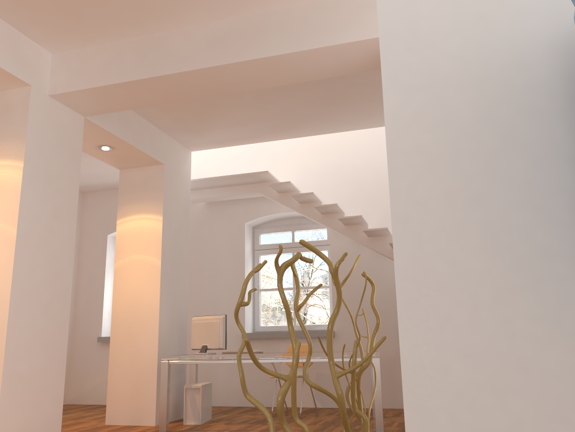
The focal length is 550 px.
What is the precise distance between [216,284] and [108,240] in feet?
6.98

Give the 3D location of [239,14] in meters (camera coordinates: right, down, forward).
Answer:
(-0.38, -1.60, 4.35)

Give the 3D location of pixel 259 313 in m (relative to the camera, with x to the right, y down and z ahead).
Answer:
(-0.43, 1.46, 8.29)

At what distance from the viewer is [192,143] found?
7126 millimetres

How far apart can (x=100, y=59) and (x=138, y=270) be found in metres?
2.67

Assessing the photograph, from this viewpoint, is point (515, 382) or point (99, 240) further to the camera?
point (99, 240)

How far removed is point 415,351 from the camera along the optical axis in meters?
1.12

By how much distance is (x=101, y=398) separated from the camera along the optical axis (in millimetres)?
8401

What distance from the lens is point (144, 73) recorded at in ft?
14.9

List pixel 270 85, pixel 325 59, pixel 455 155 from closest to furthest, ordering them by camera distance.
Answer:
pixel 455 155
pixel 325 59
pixel 270 85

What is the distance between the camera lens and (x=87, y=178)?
8504 millimetres

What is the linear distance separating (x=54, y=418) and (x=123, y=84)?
2.83 m

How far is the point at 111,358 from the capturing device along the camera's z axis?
6342 millimetres

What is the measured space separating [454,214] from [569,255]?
230 mm

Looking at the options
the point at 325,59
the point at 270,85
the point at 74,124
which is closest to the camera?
the point at 325,59

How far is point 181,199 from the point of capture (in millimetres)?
7043

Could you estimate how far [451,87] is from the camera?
1.21m

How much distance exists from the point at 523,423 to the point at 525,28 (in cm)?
82

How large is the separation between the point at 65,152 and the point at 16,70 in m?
0.81

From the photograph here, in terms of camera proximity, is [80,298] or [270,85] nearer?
[270,85]

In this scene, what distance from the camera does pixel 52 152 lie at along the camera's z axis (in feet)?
15.7

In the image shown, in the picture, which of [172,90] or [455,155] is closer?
[455,155]

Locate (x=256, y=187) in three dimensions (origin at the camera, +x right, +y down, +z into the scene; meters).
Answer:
(-0.43, -0.40, 7.64)
